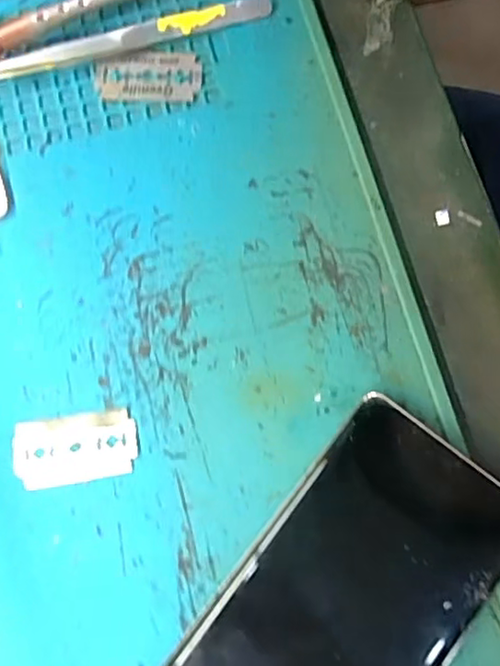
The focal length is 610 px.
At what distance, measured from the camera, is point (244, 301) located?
230 mm

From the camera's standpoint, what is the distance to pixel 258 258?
0.233 m

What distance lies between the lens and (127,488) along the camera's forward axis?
0.220m

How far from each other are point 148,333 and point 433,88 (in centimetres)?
15.2

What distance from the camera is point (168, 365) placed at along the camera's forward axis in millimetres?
228

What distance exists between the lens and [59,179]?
246 millimetres

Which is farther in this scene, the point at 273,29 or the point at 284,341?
the point at 273,29

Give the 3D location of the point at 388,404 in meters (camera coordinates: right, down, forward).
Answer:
(0.049, 0.025, 0.209)

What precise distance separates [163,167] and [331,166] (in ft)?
0.216

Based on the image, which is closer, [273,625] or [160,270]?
[273,625]

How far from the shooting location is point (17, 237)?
24.2 cm

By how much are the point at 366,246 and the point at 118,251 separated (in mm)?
94

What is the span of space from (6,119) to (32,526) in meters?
0.157

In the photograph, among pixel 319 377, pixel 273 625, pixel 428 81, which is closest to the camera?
pixel 273 625

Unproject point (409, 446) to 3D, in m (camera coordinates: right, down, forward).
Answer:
(0.056, 0.039, 0.206)

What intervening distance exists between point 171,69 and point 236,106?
0.099 feet

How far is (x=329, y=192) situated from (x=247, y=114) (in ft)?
0.155

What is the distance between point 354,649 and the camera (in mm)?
196

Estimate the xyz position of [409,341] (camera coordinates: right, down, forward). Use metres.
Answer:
(0.060, 0.003, 0.221)

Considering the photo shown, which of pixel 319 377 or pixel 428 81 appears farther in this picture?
pixel 428 81

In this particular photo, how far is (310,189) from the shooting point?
0.773 ft

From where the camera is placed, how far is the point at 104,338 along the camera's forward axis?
0.232 meters

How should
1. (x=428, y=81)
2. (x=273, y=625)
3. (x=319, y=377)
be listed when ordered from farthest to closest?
(x=428, y=81) > (x=319, y=377) > (x=273, y=625)
